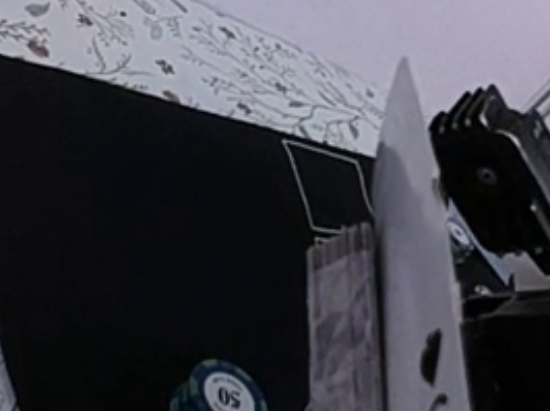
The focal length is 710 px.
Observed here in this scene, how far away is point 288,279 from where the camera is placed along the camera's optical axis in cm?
41.9

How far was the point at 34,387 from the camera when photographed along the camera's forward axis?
0.845 feet

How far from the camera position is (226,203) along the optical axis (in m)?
0.422

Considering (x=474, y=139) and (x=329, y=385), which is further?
(x=474, y=139)

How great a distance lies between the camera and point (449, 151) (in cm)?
21.7

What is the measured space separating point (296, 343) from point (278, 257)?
0.209 feet

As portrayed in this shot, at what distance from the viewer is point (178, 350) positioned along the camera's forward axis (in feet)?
1.060

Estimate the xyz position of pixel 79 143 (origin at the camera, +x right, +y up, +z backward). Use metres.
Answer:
(-0.103, 0.032, -0.362)

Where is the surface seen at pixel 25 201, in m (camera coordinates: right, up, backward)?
(-0.117, 0.002, -0.317)

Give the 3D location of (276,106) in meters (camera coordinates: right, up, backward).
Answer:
(0.001, 0.084, -0.598)

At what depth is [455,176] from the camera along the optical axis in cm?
22.3

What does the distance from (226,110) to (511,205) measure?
0.343 meters

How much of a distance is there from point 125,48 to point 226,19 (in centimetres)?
19.7

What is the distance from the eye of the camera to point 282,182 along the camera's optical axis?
1.545ft

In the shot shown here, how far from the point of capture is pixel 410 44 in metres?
0.810

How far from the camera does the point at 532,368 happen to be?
228mm

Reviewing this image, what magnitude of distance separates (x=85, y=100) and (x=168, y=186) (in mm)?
67

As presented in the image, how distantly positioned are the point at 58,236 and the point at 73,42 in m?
0.190

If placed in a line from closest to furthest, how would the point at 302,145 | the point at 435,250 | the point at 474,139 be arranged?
the point at 435,250, the point at 474,139, the point at 302,145

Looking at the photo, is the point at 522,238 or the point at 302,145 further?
the point at 302,145

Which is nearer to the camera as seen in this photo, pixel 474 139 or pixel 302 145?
pixel 474 139

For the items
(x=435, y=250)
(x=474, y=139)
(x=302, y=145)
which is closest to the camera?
(x=435, y=250)
